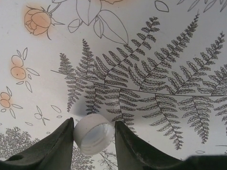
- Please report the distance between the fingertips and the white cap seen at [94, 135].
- Around 1.6 centimetres to the white cap seen at [94, 135].
